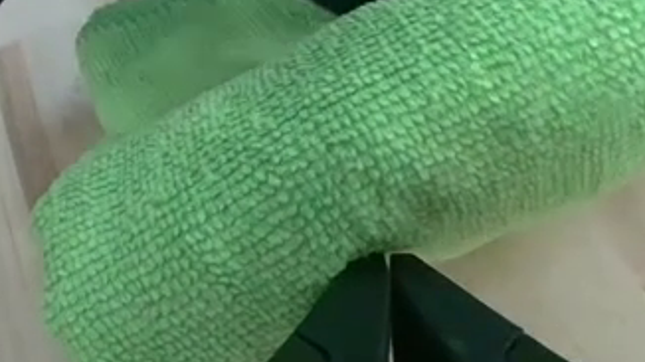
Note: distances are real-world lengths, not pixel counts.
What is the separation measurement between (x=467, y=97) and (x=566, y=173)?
0.024 metres

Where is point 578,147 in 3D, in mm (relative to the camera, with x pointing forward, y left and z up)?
(108, -43, 6)

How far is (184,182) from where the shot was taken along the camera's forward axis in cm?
10.6

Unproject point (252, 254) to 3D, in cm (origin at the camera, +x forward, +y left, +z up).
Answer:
(10.2, 1.1, -1.1)

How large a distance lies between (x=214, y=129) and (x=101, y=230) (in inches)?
0.99

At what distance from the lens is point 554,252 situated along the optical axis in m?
0.156

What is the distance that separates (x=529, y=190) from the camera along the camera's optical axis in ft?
0.360

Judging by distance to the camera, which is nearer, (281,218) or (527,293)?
(281,218)

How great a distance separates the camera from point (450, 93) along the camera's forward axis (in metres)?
0.103

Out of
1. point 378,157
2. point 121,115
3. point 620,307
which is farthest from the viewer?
point 121,115

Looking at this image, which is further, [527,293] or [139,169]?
[527,293]

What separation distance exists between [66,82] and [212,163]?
0.107 meters

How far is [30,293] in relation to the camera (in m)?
0.169

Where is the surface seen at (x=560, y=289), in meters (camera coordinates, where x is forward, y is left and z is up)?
(0.153, -0.057, -0.026)

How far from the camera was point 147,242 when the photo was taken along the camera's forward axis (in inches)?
4.15

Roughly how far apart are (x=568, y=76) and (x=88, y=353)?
0.091 meters

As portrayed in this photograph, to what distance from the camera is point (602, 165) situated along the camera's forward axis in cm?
11.1

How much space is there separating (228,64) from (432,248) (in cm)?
9.2

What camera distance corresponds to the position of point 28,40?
200 mm

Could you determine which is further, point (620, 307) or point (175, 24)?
point (175, 24)

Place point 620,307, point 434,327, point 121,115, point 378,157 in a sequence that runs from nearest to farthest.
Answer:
point 434,327 < point 378,157 < point 620,307 < point 121,115

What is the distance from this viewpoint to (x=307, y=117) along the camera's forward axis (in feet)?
0.340
